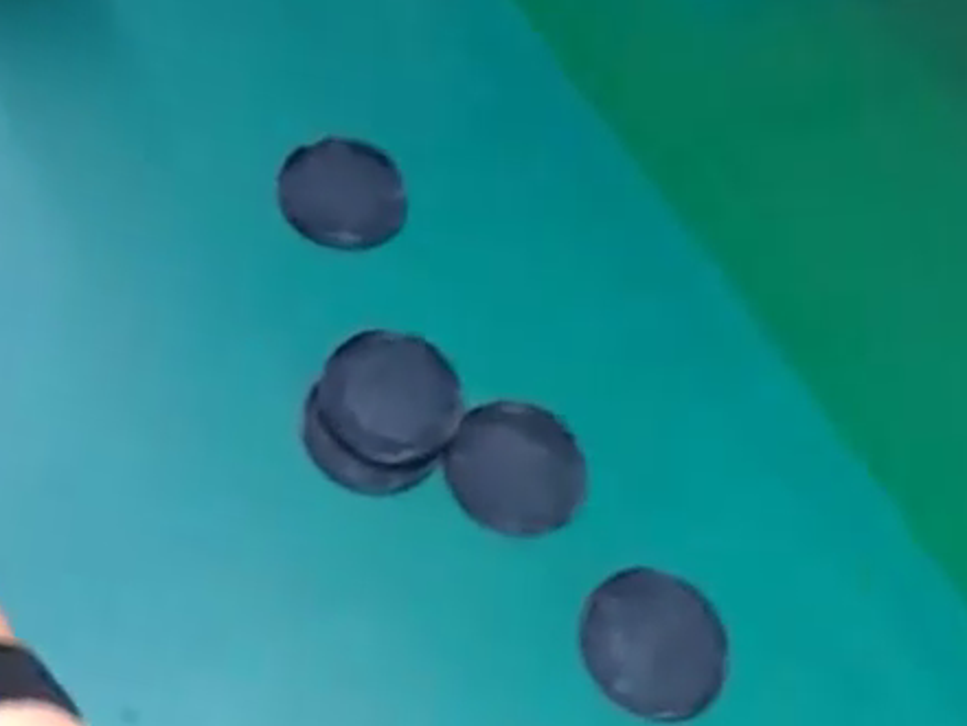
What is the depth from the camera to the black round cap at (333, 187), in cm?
51.7
